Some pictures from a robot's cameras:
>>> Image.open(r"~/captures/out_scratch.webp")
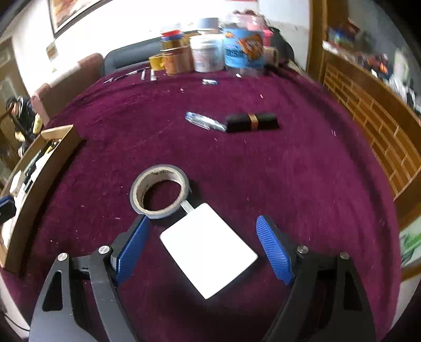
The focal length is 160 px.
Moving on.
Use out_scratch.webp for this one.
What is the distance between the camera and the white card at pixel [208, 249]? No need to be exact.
0.11 m
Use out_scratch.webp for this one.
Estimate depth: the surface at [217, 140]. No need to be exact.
0.20 m
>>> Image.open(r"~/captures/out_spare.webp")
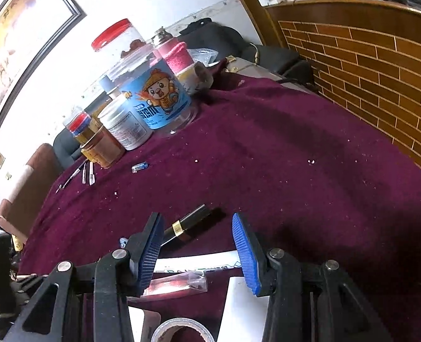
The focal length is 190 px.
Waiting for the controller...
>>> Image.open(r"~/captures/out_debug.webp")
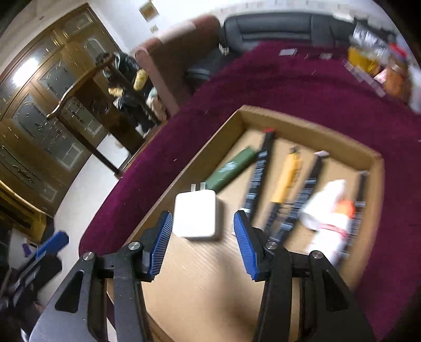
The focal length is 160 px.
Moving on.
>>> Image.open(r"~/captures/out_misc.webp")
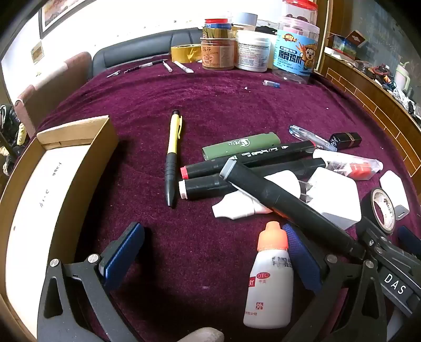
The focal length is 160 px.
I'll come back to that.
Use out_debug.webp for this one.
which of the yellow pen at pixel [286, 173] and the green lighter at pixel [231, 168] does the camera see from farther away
The green lighter
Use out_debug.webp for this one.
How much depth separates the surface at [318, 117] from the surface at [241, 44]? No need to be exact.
0.85 m
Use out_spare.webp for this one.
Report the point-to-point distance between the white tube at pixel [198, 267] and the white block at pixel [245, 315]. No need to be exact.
0.06 m
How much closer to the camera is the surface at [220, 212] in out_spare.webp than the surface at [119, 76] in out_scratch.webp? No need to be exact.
0.31 m
